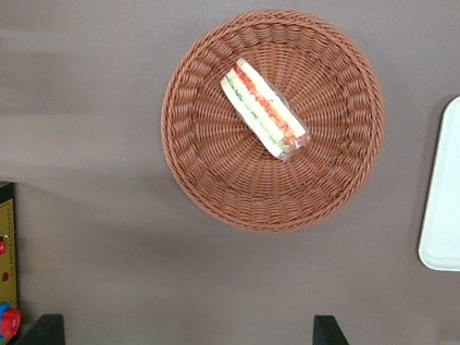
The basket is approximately 0.291m in width.
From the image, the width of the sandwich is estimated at 0.051m.
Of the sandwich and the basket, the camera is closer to the sandwich.
